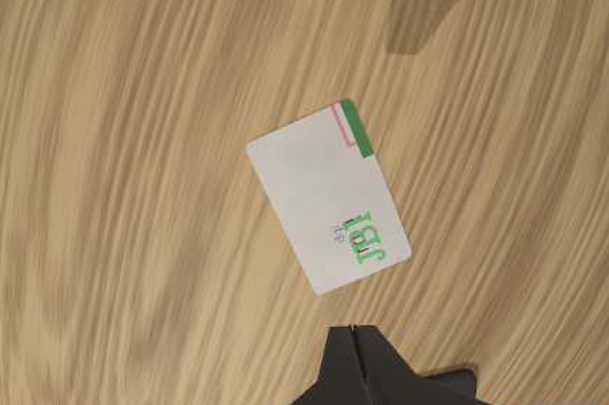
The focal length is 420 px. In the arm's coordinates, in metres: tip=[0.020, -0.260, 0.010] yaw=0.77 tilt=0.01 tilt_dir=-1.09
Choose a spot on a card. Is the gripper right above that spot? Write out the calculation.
Card: at (330, 197)
Spot straight below the gripper: (326, 222)
Gap right in the picture ≈ 0.001 m
Gap up in the picture ≈ 0.013 m
Picture right, in the arm's axes = (cos(yaw), sin(yaw)) = (cos(0.77), sin(0.77)) = (0.718, 0.696)
Picture up, in the arm's axes = (-sin(yaw), cos(yaw)) = (-0.696, 0.718)
Move = gap right × picture right + gap up × picture up = 0.001 × (0.718, 0.696) + 0.013 × (-0.696, 0.718) = (-0.008, 0.010) m
New position = tip + move = (0.020, -0.260) + (-0.008, 0.010) = (0.012, -0.250) m
Distance to move = √((-0.008)² + 0.010²) = 0.013 m
Lined up (within 0.02 m)? 0.013 < 0.02, so yes
